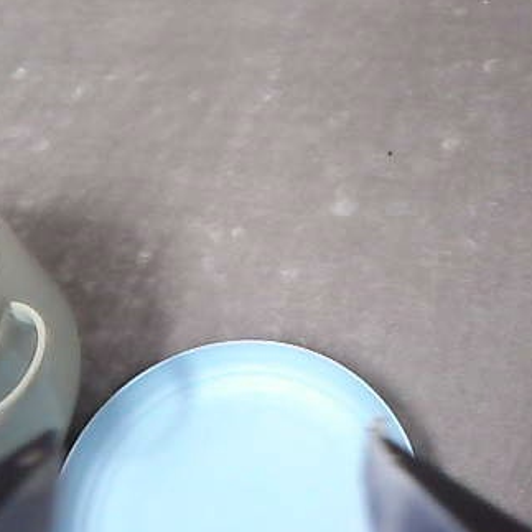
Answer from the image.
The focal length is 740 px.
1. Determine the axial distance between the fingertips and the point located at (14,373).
0.218 m
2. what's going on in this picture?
a gripper's two dark fingertips reach in over a light blue plate on a grayish surface, with part of a pale green container with a handle at the left edge.
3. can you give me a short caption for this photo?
a gripper hovering over a dish on a gray surface.
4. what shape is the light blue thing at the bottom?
it's round.
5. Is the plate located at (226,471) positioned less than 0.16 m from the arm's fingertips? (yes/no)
no
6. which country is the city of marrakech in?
marrakech is in morocco.
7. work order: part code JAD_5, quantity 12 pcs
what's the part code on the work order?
the part code is JAD_5.
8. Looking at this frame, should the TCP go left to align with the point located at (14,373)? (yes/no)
yes
